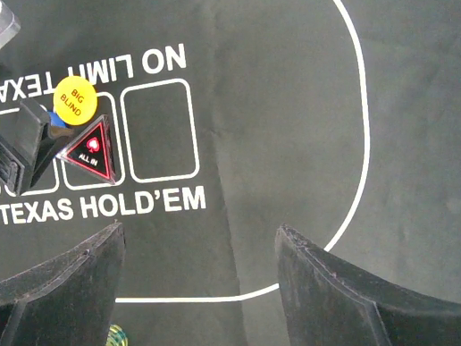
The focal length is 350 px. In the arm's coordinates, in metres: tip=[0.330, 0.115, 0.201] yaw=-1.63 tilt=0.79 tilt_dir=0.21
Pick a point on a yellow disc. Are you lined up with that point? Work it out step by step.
Yellow disc: pixel (74, 94)
Spot straight below the gripper: (250, 187)
Error right in the picture ≈ -0.180 m
Error up in the picture ≈ 0.091 m
Picture right, in the arm's axes = (cos(yaw), sin(yaw)) = (cos(-1.63), sin(-1.63)) = (-0.059, -0.998)
Picture up, in the arm's axes = (-sin(yaw), cos(yaw)) = (0.998, -0.059)
Move = error right × picture right + error up × picture up = -0.180 × (-0.059, -0.998) + 0.091 × (0.998, -0.059) = (0.101, 0.174) m
New position = tip + move = (0.330, 0.115) + (0.101, 0.174) = (0.431, 0.289) m
Distance to move = √(0.101² + 0.174²) = 0.201 m
Lined up (within 0.02 m)? 0.201 ≥ 0.02, so no
